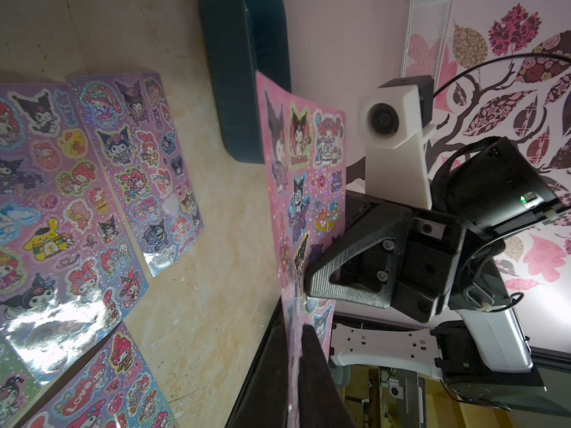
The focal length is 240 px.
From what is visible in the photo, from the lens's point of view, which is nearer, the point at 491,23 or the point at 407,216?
the point at 407,216

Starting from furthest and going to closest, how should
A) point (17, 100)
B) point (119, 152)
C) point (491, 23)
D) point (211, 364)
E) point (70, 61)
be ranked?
point (491, 23) > point (211, 364) > point (119, 152) > point (70, 61) > point (17, 100)

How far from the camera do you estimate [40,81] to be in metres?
0.15

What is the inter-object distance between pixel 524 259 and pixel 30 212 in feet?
3.19

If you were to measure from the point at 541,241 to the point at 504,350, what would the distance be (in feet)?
1.74

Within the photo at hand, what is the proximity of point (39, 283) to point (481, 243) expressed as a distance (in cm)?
33.9

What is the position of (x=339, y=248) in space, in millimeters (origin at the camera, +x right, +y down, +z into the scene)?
(32, 18, 138)

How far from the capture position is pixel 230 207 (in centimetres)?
37.5

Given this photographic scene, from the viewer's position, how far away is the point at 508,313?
260 mm

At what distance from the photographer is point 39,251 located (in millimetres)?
152

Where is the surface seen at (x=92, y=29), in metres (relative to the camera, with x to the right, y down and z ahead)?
(-0.142, -0.128, 0.174)

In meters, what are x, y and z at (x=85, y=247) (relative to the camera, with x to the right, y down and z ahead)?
(-0.144, 0.022, 0.176)

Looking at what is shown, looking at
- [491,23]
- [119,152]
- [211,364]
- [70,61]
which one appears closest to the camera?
[70,61]

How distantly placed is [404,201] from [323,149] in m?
0.10

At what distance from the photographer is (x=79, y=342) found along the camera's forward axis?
0.589 ft

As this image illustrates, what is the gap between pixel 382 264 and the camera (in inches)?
6.35

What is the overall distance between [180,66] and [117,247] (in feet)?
0.62

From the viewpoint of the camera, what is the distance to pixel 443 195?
0.21m

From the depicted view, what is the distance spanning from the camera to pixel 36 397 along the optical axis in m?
0.16

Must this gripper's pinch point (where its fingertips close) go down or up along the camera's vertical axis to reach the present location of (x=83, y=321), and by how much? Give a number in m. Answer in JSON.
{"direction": "down", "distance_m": 0.026}

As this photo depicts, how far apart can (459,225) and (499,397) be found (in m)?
0.37

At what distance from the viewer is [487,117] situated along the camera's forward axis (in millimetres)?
554

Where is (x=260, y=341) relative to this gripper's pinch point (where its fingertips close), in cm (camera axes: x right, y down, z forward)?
(-5.5, 20.7, 42.3)

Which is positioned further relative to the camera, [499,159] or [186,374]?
[186,374]

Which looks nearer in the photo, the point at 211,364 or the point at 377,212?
the point at 377,212

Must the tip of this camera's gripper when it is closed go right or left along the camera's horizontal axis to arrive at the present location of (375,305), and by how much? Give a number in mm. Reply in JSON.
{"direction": "right", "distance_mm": 59}

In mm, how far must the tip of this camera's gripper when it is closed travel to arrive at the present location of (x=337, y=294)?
53
